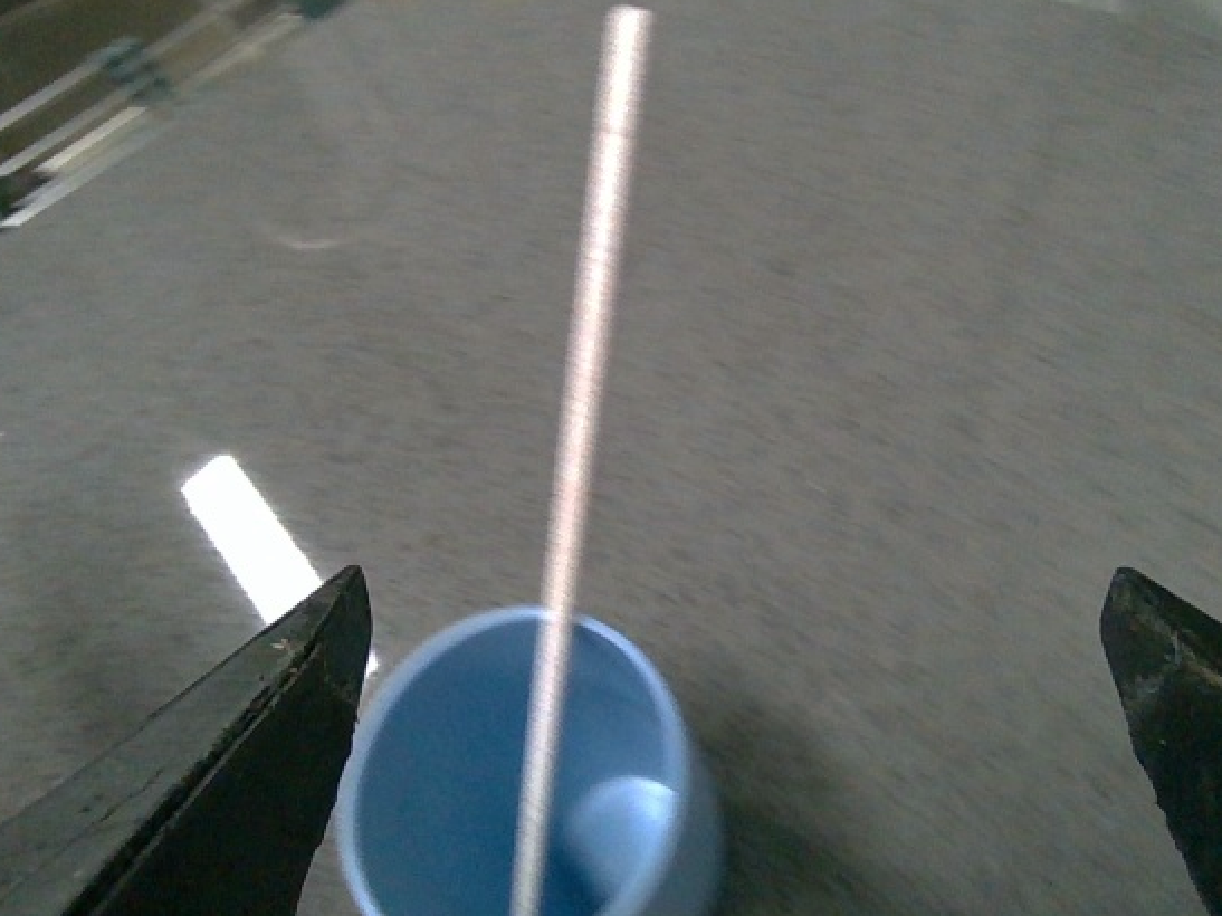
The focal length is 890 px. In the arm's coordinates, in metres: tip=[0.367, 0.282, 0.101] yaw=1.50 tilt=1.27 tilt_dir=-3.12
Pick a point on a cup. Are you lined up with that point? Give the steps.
Cup: at (447, 783)
Spot straight below the gripper: below the picture
Gap right in the picture ≈ -0.095 m
Gap up in the picture ≈ 0.026 m
Picture right, in the arm's axes = (cos(yaw), sin(yaw)) = (cos(1.50), sin(1.50)) = (0.071, 0.997)
Picture up, in the arm's axes = (-sin(yaw), cos(yaw)) = (-0.997, 0.071)
Move = gap right · picture right + gap up · picture up = -0.095 · (0.071, 0.997) + 0.026 · (-0.997, 0.071) = (-0.033, -0.093) m
Target = tip + move = (0.367, 0.282) + (-0.033, -0.093) = (0.334, 0.189) m
Distance to move = √((-0.033)² + (-0.093)²) = 0.099 m
Lined up (within 0.02 m)? 0.099 ≥ 0.02, so no
